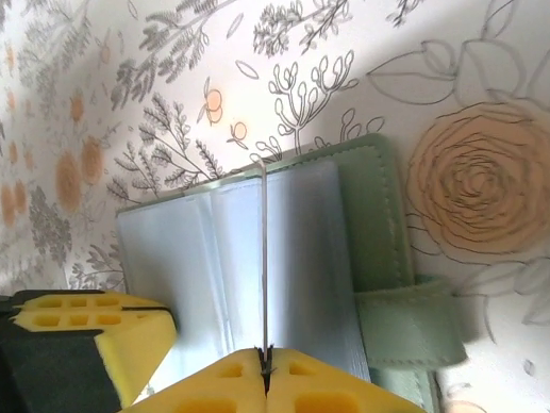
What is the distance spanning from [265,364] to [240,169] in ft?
0.311

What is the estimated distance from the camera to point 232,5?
160 mm

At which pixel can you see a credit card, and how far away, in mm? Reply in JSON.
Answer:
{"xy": [265, 266], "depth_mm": 148}

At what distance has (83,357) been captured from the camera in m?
0.155

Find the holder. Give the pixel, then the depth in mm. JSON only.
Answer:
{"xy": [385, 234], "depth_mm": 121}

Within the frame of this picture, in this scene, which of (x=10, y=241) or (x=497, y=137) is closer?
(x=497, y=137)

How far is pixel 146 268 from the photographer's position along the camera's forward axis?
20.7 cm

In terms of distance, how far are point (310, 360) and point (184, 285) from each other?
11.4 centimetres

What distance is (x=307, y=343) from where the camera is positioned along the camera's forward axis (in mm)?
139

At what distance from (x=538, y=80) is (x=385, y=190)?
4.5 cm

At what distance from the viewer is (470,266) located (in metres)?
0.110

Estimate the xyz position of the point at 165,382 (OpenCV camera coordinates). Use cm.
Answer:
(-5.5, 8.9, 20.6)

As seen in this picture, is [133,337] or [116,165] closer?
[133,337]

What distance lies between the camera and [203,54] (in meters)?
0.173

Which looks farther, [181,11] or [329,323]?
[181,11]

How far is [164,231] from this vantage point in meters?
0.194

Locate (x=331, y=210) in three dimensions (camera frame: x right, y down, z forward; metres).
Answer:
(0.017, 0.001, 0.131)

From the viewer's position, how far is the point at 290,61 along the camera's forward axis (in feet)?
0.471

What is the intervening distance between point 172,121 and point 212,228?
57mm
